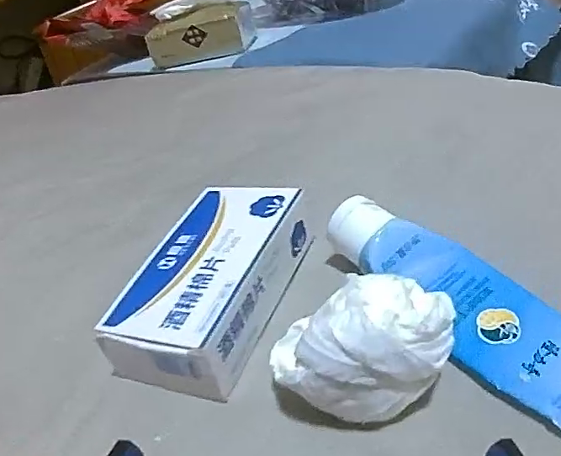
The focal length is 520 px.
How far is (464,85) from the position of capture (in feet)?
1.295

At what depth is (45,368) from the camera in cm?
23.1

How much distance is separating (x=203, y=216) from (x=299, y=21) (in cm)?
53.2

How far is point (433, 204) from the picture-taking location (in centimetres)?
27.0

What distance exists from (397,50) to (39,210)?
14.94 inches

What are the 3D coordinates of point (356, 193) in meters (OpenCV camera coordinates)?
(0.043, -0.020, 0.292)

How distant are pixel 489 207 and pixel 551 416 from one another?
0.133m

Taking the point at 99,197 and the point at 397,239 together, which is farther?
the point at 99,197

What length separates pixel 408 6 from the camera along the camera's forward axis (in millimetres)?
685

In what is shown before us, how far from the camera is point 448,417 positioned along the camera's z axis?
0.164 metres

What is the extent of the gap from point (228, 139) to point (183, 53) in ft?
0.872

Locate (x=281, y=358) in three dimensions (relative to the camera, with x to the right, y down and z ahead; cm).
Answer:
(0.0, 4.4, 16.9)

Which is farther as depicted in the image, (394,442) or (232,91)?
(232,91)

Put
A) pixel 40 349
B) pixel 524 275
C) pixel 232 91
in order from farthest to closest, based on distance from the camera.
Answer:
pixel 232 91 > pixel 40 349 > pixel 524 275

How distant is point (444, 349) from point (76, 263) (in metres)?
0.232

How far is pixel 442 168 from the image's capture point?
29.6cm

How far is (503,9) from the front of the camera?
700 mm

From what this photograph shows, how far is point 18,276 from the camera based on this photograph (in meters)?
0.310

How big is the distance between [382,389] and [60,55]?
132.1 cm

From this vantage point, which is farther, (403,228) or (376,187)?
(376,187)

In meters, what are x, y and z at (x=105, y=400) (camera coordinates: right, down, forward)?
(-0.077, 0.072, 0.206)

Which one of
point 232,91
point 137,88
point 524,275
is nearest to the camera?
point 524,275

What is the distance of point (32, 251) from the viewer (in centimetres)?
33.1
